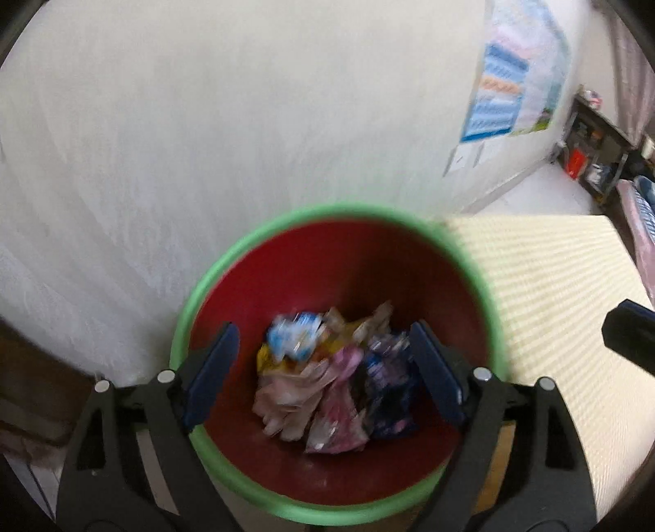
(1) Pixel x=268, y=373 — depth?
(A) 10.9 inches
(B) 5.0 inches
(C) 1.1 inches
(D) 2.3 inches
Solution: A
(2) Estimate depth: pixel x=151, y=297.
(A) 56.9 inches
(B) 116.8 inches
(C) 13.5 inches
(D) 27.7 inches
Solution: C
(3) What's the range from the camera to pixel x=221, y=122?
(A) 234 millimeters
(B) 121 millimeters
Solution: A
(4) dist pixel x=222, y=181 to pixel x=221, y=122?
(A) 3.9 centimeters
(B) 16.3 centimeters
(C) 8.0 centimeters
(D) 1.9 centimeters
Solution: C
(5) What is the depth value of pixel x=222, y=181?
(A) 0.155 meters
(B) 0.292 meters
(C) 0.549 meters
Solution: B
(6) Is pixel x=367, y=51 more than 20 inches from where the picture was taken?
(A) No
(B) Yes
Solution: A
